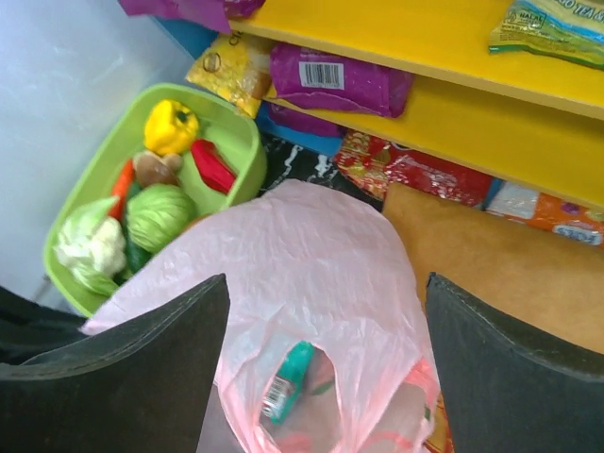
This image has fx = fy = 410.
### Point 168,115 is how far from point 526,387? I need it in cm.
That's roughly 66.6 cm.

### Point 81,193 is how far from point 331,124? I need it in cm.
That's roughly 42.3 cm.

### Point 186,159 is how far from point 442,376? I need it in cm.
That's roughly 63.5 cm.

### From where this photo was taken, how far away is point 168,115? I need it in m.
Looks like 0.655 m.

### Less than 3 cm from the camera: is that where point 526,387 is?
No

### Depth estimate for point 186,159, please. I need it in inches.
It's roughly 27.3 in from the lens.

